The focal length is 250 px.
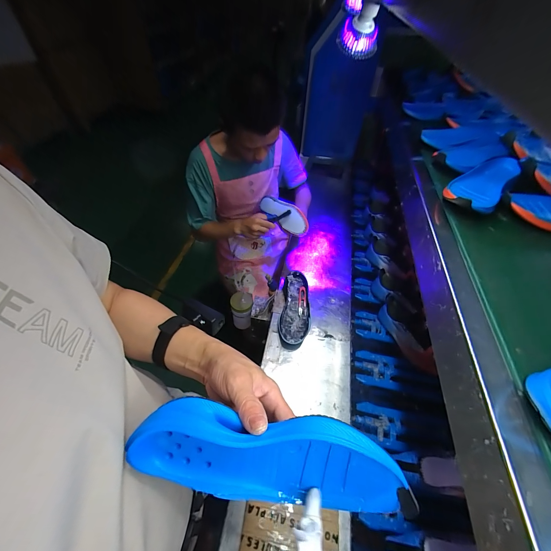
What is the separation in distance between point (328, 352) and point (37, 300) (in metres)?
0.65

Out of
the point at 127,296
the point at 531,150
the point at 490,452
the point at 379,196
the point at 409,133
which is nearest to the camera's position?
the point at 490,452

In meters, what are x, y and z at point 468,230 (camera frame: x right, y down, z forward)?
(0.354, -0.083, 0.468)

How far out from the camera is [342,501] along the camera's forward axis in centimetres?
24.5

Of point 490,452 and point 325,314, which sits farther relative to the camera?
point 325,314

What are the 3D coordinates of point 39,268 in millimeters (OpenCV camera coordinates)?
(-200, -6, 215)

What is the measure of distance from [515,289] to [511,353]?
0.14 m

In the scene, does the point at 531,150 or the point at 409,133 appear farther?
the point at 409,133

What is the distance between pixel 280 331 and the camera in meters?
0.73

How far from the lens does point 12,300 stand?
0.19 metres

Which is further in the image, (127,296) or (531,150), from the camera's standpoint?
(531,150)

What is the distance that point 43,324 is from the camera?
0.665 ft

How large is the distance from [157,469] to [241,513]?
0.40m

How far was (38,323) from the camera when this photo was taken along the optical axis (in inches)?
7.85

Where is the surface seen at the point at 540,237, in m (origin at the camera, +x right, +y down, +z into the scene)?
(0.512, -0.073, 0.493)

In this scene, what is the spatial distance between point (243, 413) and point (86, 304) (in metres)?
0.19

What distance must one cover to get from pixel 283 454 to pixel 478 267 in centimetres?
41.1

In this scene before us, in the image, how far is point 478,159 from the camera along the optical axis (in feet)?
2.01

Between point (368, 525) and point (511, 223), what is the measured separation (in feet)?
2.21

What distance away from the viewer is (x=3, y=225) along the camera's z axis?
0.20m

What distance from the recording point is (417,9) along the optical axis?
47.7 cm

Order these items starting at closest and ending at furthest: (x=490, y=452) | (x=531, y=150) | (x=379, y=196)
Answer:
1. (x=490, y=452)
2. (x=531, y=150)
3. (x=379, y=196)

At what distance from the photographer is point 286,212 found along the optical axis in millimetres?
839
